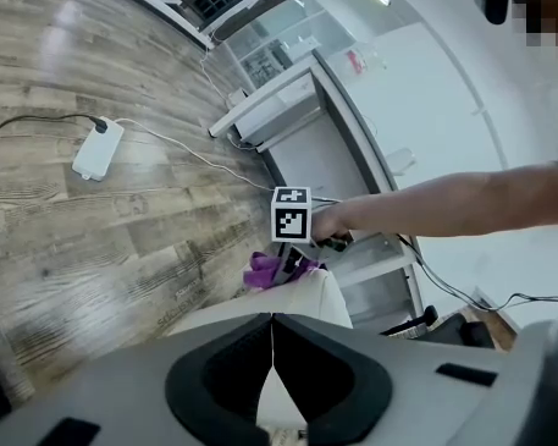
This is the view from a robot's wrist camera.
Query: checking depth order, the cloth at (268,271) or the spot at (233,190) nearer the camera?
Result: cloth at (268,271)
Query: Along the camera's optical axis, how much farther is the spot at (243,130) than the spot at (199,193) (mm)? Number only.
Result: 662
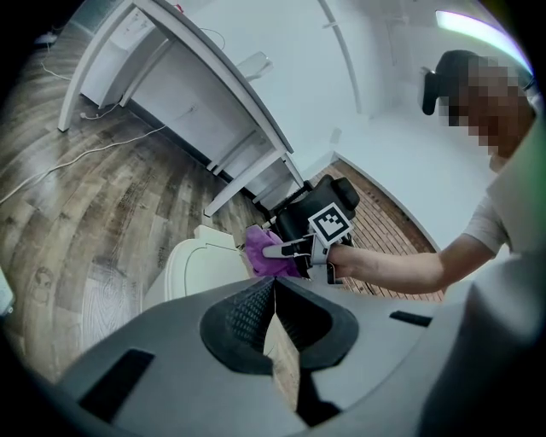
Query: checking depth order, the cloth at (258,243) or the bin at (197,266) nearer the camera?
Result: bin
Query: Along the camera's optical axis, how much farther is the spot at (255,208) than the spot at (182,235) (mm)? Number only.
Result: 1237
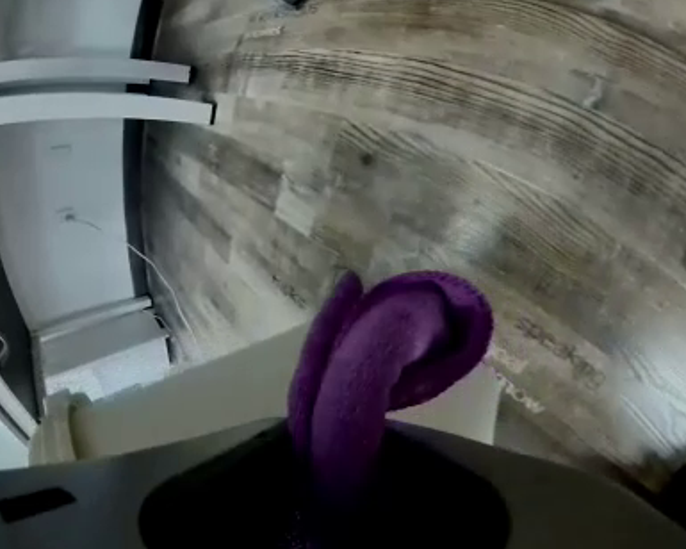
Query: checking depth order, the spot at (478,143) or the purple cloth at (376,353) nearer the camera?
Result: purple cloth at (376,353)
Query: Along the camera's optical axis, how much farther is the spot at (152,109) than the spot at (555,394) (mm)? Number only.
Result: 210
